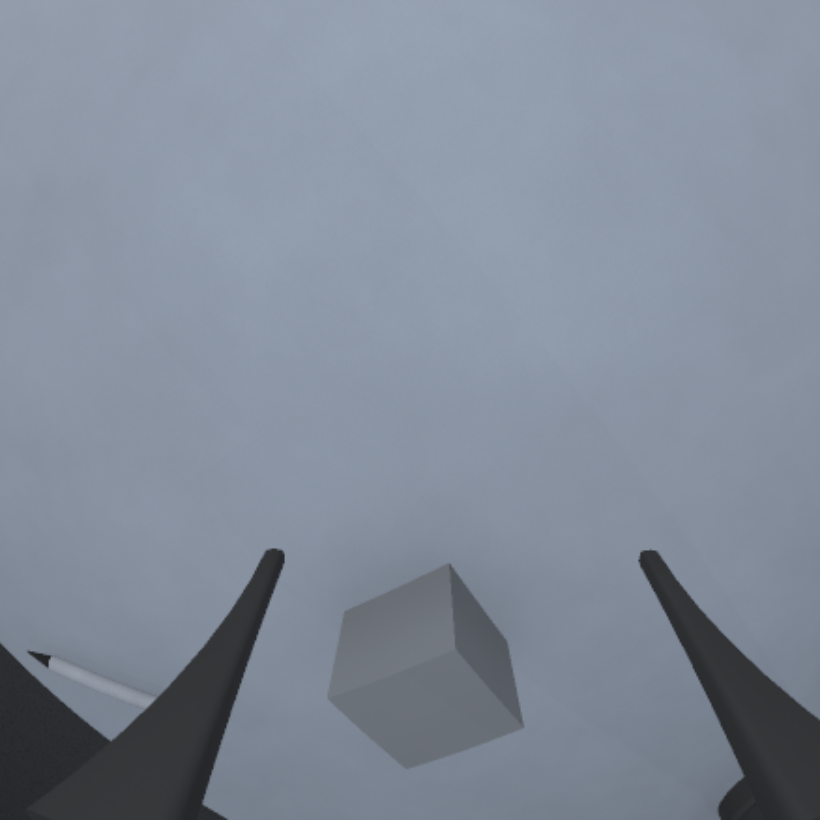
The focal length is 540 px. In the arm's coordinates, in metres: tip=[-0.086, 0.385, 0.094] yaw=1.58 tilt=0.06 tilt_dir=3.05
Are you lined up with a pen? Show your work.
Pen: at (94, 680)
Where the gripper would land: (455, 478)
Gap right in the image ≈ -0.164 m
Gap up in the image ≈ -0.115 m
Image right, in the arm's axes = (cos(yaw), sin(yaw)) = (cos(1.58), sin(1.58)) = (-0.009, 1.000)
Image up, in the arm's axes = (-sin(yaw), cos(yaw)) = (-1.000, -0.009)
Move = gap right × image right + gap up × image up = -0.164 × (-0.009, 1.000) + (-0.115) × (-1.000, -0.009) = (0.116, -0.163) m
Goal = tip + move = (-0.086, 0.385) + (0.116, -0.163) = (0.030, 0.222) m
Distance to move = √(0.116² + (-0.163)²) = 0.200 m
Lined up (within 0.02 m)? 0.200 ≥ 0.02, so no
